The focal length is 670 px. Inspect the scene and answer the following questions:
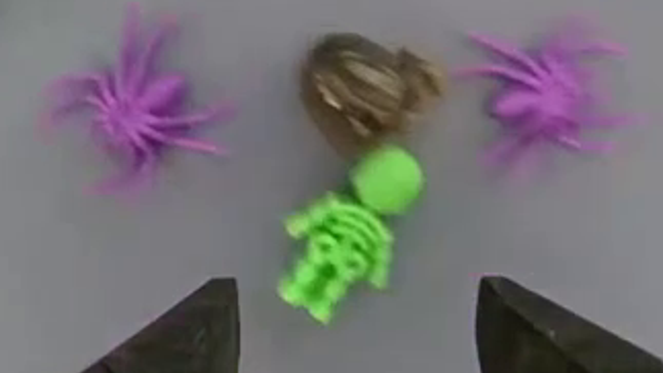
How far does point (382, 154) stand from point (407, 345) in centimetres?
4.2

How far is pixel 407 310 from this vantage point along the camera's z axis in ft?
0.442

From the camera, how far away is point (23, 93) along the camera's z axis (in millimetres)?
122

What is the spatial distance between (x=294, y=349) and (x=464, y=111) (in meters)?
0.058

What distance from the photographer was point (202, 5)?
123mm

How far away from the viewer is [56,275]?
0.127 metres

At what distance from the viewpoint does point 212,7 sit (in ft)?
0.404

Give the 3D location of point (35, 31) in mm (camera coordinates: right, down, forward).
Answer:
(-54, -28, 120)

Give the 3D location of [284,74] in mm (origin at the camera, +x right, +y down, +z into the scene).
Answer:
(-9, -21, 126)

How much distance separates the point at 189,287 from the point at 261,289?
0.014 m

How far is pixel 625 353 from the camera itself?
0.075 m

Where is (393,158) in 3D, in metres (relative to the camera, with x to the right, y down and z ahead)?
(0.011, -0.005, 0.119)

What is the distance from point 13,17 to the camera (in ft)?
0.392

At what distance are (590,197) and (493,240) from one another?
0.82 inches

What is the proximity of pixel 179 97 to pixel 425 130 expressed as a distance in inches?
1.86

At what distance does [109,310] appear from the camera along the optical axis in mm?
129

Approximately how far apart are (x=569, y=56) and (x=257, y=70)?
6.0cm

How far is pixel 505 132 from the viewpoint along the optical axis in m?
0.131
